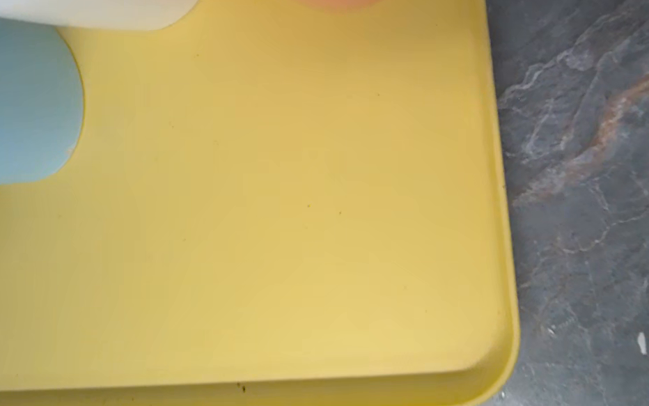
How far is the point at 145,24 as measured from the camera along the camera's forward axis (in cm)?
21.9

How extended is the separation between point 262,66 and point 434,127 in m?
0.083

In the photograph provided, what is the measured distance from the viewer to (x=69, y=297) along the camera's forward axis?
0.893 ft

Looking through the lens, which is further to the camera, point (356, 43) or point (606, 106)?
point (356, 43)

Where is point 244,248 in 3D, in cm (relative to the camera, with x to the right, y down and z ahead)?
(-3.8, 2.1, 23.4)

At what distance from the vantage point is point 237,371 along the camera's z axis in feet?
0.801

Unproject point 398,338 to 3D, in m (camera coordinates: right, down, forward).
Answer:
(0.035, 0.059, 0.215)

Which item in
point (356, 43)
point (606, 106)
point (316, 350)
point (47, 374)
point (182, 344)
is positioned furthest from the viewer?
point (47, 374)

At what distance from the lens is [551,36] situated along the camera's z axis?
7.08 inches

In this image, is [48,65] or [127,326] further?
[127,326]

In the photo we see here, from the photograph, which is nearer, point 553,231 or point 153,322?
point 553,231

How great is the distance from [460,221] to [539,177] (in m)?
0.037

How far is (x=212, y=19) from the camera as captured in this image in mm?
224

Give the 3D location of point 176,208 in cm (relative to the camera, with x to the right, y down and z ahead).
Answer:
(-7.2, 0.3, 24.3)

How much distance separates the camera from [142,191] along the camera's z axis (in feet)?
0.814

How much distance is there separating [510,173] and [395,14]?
8.0 centimetres

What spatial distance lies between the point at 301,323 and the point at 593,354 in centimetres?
13.3

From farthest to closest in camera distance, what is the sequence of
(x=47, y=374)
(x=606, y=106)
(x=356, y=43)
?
(x=47, y=374), (x=356, y=43), (x=606, y=106)

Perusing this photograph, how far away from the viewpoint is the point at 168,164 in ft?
0.792

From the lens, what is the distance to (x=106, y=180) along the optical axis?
0.254 m

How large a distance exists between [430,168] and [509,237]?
43 mm

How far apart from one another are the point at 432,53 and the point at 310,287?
0.375 ft

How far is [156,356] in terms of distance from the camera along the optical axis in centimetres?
25.9
